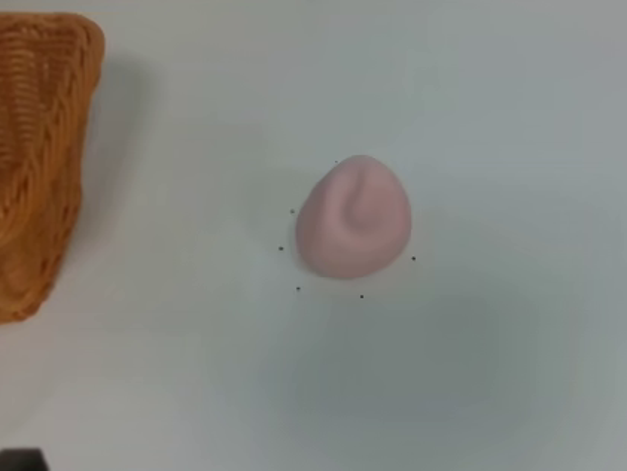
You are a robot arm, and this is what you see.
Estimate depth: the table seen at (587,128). 57.2 centimetres
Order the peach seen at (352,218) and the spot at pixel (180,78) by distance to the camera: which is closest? the peach seen at (352,218)
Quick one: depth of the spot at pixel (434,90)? 61.0 centimetres
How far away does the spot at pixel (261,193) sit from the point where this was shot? 54.7 centimetres
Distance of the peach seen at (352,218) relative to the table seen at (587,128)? 18.8 centimetres
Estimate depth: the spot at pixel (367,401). 44.0 centimetres
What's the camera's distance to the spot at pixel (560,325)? 46.4 centimetres
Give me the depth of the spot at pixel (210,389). 45.1 centimetres
